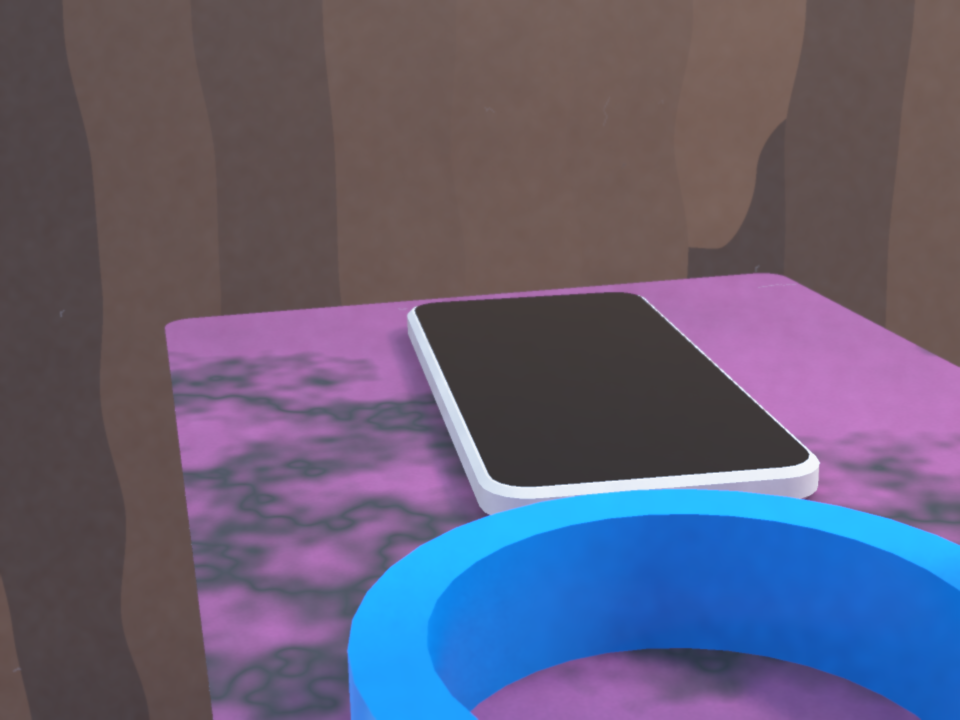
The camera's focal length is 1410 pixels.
I need the actual distance from the surface at x=738, y=484 to the phone @ x=594, y=403, not the on-screen one. In centimeters, please. 5.1 centimetres
How far is the surface at x=213, y=700 away from the surface at x=214, y=129, in centimeters? 34.2 centimetres
Is the surface at x=214, y=129 located more distant from the camera compared to the phone @ x=594, y=403? yes
Which one is closer up, the surface at x=316, y=403 or the surface at x=738, y=484? the surface at x=738, y=484
